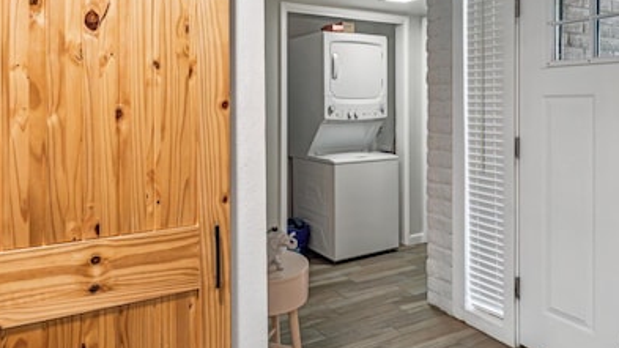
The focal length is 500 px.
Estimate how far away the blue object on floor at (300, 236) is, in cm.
443.2
